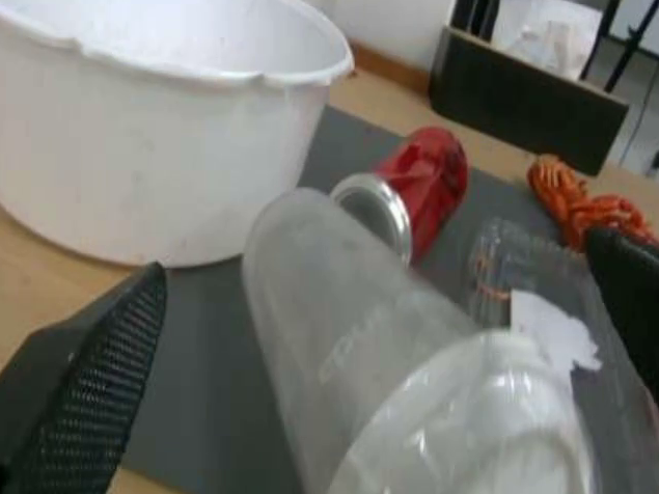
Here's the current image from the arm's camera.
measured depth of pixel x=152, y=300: 113 millimetres.
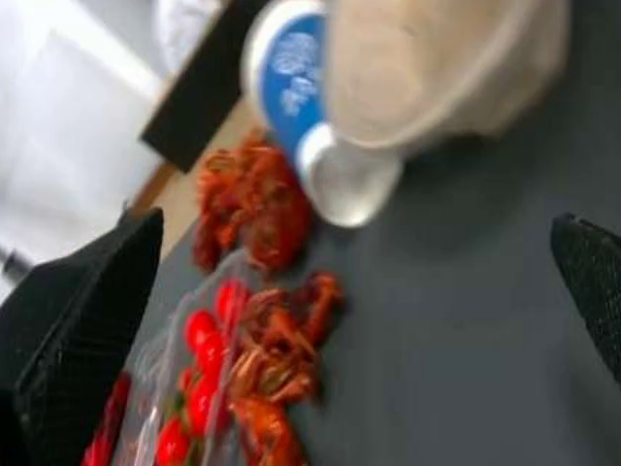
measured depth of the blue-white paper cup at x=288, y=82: 307 millimetres.
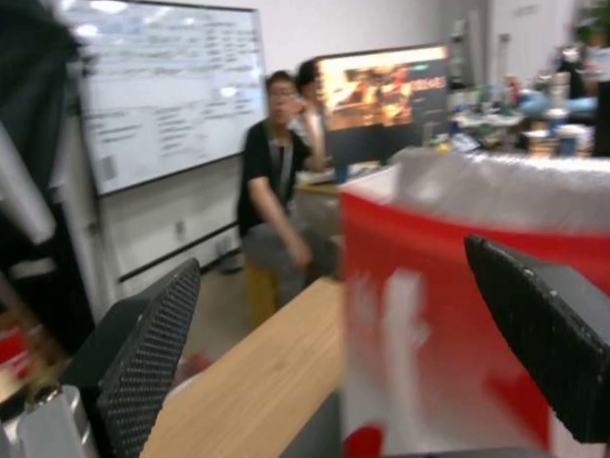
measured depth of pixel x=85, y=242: 2126 millimetres.
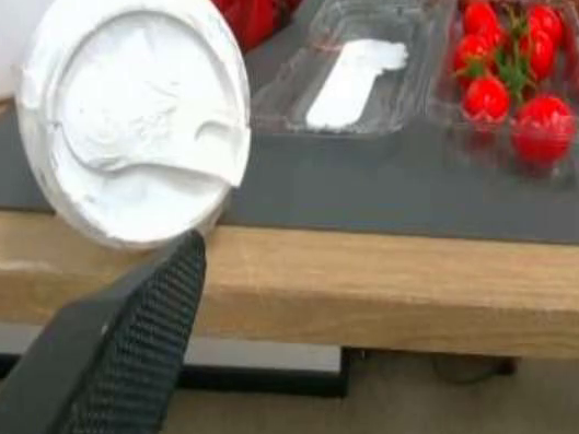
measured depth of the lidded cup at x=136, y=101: 215 millimetres.
